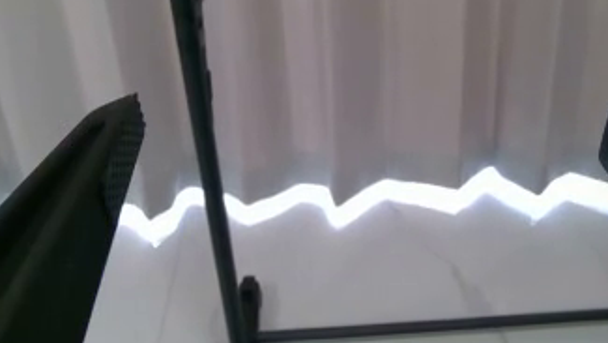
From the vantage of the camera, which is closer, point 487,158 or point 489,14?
point 489,14

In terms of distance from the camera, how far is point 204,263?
3.740ft

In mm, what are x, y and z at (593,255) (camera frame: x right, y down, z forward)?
(539, 156, 1118)

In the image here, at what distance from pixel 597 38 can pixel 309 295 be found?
2.382 ft

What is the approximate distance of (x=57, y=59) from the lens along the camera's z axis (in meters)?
1.159

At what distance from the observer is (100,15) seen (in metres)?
1.085

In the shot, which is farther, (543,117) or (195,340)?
(543,117)

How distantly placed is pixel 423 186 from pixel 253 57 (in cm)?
45.7

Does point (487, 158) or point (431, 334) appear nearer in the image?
point (431, 334)

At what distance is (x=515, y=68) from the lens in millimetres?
1176

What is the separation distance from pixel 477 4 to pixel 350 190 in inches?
17.90

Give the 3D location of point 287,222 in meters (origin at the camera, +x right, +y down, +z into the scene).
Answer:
(-0.030, 0.100, 1.227)

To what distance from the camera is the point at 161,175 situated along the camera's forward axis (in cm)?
126.0

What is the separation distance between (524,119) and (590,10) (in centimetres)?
24.7

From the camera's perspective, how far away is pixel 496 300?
3.437 feet

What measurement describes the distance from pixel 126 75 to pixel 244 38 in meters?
0.228

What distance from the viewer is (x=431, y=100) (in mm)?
1203

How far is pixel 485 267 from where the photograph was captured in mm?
1108

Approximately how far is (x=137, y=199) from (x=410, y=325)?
59.7 cm

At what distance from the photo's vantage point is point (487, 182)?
4.282 feet

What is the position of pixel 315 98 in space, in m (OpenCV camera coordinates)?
(0.025, -0.146, 1.215)
